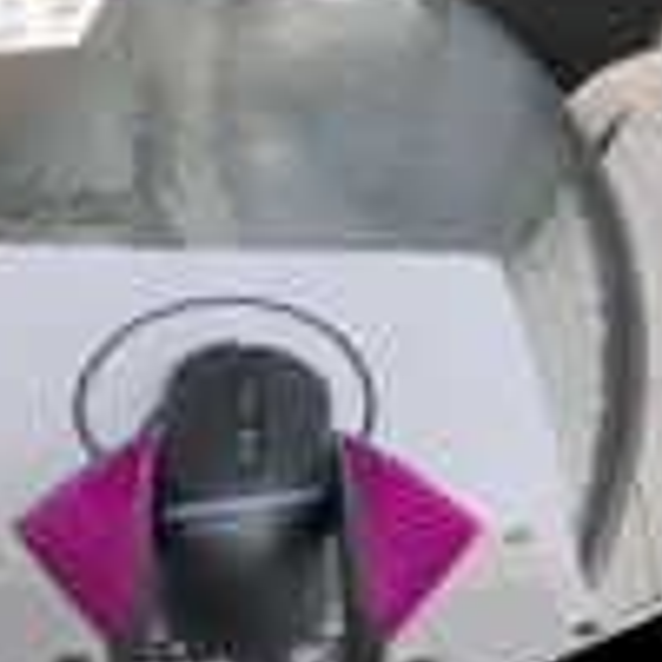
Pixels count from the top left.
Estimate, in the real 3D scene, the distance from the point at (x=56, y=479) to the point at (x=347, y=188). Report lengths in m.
0.203 metres
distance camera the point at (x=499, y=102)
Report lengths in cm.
36.6 centimetres
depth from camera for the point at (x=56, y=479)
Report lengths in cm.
19.7 centimetres
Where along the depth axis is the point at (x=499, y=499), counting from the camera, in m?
0.220 metres
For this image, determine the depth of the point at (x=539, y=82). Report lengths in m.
0.388 metres
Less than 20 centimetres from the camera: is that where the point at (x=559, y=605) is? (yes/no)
Yes
